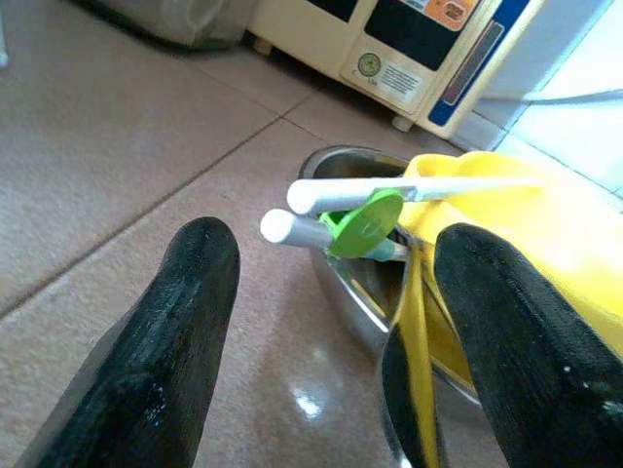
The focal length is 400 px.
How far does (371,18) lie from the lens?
0.324 meters

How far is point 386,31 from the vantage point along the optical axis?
0.327 metres

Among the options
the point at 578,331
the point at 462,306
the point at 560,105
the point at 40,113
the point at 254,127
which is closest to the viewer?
the point at 578,331

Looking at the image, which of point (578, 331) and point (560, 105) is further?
point (560, 105)

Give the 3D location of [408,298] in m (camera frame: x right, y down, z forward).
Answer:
(0.029, 0.020, 0.122)

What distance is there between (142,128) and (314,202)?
0.138 m

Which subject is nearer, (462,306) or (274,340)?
(462,306)

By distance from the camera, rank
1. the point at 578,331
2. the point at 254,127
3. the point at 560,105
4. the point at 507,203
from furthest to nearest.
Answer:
the point at 560,105
the point at 254,127
the point at 507,203
the point at 578,331

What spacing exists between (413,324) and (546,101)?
0.488m

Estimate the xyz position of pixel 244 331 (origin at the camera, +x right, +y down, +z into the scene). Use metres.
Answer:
(-0.023, 0.031, 0.128)

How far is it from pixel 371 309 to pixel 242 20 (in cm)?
29.0

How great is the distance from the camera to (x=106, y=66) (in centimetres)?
22.2

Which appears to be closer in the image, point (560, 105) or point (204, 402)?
point (204, 402)

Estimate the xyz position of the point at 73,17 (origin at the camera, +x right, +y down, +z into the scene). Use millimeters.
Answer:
(-156, -141, 252)

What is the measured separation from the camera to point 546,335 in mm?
62

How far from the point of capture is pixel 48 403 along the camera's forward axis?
0.294ft

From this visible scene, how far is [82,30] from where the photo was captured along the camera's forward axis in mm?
243

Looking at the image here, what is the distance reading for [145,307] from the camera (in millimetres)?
65

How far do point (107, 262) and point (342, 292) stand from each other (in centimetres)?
7.7

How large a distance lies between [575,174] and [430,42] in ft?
1.047

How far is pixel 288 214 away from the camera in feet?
0.303

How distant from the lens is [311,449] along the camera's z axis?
108mm

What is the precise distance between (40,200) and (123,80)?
0.116 metres
